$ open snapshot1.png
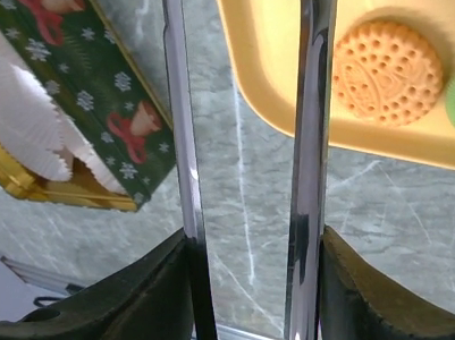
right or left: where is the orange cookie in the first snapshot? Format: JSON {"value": "right"}
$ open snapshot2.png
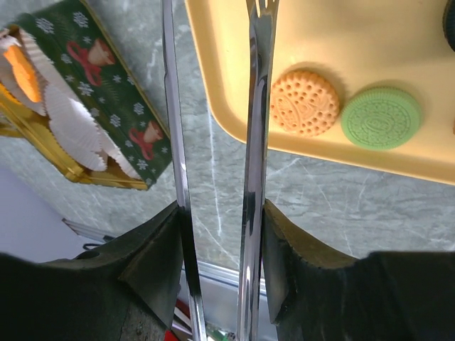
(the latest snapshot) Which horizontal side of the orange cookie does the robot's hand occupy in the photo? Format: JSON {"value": "left"}
